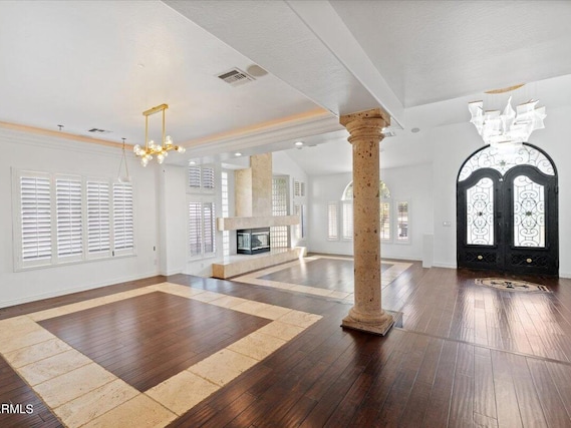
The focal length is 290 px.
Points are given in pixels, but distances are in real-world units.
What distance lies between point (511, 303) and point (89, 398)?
568cm

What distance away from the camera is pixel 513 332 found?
358cm

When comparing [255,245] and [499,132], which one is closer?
[499,132]

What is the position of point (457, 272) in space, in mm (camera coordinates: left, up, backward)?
(-4100, -1394, -7066)

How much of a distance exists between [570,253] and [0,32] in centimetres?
951

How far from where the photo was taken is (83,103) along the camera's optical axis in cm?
394

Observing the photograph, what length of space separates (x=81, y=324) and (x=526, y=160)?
30.1 ft

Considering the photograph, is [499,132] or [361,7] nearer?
[361,7]

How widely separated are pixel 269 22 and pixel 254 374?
9.15ft

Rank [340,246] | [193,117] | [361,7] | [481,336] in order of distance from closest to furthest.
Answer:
[361,7], [481,336], [193,117], [340,246]

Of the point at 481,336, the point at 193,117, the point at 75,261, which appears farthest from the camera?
the point at 75,261

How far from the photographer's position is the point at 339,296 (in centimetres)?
544

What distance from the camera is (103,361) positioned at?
2.96m

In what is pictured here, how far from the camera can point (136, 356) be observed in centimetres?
307

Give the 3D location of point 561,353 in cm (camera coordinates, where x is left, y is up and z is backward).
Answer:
(-279, -141, -300)

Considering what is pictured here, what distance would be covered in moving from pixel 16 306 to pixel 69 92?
373 cm

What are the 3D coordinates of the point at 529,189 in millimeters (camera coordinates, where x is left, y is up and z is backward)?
(-5566, 550, -6769)

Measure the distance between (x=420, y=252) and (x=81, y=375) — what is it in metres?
9.08

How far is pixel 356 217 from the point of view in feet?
11.9

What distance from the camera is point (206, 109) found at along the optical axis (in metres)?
4.29

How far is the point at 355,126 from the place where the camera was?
3.53 metres

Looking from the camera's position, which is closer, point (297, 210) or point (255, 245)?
point (255, 245)

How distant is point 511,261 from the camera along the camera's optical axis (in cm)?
695
